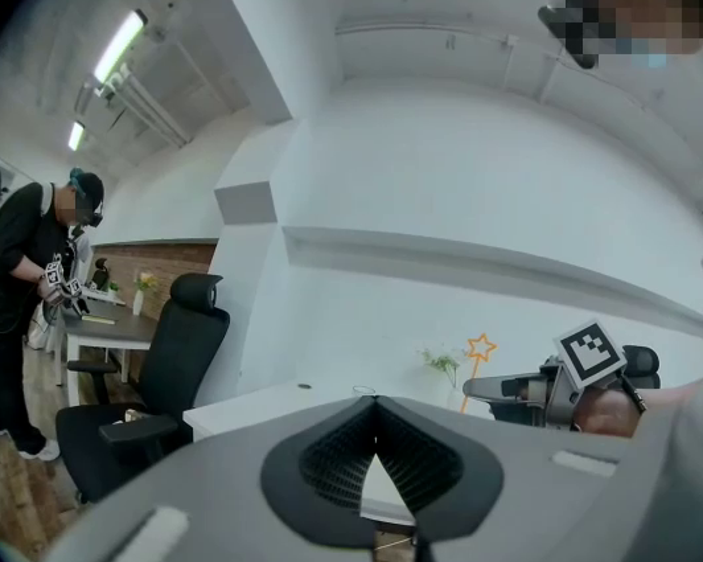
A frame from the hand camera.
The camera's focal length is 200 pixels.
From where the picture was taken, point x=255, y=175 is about 89.9 centimeters away.
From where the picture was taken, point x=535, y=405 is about 13.8 centimeters away.
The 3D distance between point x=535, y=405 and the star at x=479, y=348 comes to 73.0 centimeters.
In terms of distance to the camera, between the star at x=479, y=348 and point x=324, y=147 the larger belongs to point x=324, y=147.
